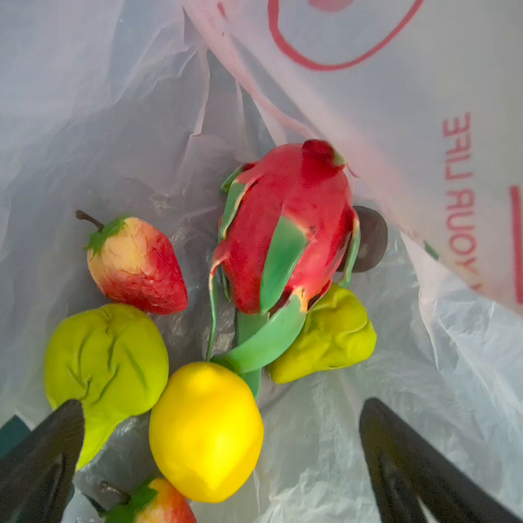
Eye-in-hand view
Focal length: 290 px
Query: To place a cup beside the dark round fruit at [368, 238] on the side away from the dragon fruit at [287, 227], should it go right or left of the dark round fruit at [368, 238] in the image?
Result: right
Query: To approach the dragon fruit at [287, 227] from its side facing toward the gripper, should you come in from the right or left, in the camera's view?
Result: left
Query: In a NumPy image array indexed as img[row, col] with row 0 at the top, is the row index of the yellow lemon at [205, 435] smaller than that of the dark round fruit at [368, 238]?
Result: no
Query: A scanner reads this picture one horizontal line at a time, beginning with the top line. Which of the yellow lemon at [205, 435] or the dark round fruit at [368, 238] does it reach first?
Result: the dark round fruit
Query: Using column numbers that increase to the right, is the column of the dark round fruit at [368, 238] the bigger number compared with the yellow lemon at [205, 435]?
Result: yes
